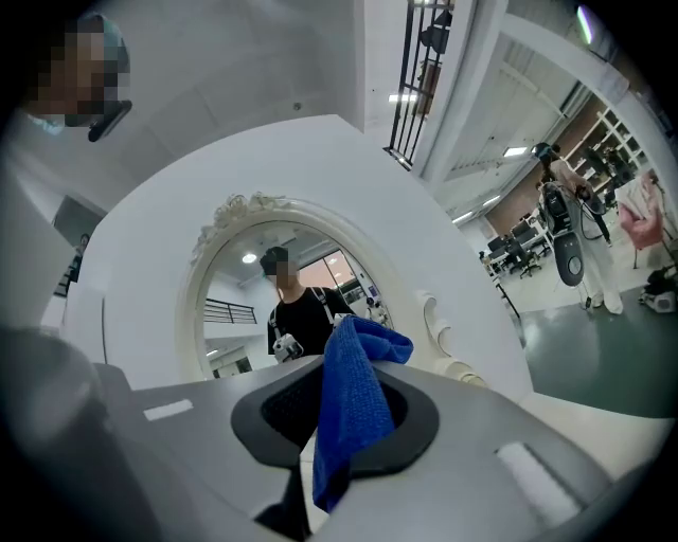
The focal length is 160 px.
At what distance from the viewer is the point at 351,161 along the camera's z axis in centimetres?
45.0

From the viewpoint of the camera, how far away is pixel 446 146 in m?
1.619

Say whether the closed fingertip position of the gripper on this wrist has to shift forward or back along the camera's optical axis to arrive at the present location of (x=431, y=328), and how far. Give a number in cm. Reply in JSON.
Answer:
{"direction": "forward", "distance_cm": 14.9}

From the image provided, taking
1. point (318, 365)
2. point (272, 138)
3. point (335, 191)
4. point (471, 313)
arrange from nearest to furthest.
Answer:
point (318, 365)
point (471, 313)
point (335, 191)
point (272, 138)

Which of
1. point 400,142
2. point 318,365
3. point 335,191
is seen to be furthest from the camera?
point 400,142

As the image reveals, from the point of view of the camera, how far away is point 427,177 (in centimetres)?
225.0

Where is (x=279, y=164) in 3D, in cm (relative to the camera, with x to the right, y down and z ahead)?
(-20.3, -37.6, 46.7)

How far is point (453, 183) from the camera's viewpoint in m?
2.397

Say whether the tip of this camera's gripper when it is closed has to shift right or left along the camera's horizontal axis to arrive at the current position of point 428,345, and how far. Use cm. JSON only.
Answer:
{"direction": "right", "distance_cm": 16.6}

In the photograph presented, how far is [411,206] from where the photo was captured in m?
0.382

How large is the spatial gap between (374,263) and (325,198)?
0.755 ft

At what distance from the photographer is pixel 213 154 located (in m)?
0.571

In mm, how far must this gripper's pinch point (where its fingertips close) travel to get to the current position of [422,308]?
219

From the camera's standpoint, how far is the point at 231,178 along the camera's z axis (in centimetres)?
46.9

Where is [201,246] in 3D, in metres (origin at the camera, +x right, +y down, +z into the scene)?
(-0.351, -0.073, 0.337)

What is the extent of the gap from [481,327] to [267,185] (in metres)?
0.678

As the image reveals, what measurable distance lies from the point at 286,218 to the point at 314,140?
409 mm

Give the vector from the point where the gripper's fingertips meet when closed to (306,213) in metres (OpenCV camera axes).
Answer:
(-0.063, -0.188, 0.231)

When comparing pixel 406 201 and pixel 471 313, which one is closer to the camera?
pixel 471 313

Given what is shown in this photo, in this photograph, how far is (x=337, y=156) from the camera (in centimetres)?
46.3

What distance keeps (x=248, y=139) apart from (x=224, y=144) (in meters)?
0.170

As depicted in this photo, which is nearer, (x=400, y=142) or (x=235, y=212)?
(x=235, y=212)

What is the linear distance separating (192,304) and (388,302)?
462 mm

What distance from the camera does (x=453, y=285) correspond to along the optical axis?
0.309 metres

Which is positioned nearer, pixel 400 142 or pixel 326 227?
pixel 326 227

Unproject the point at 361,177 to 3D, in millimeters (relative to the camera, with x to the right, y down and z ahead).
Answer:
(67, -283, 423)
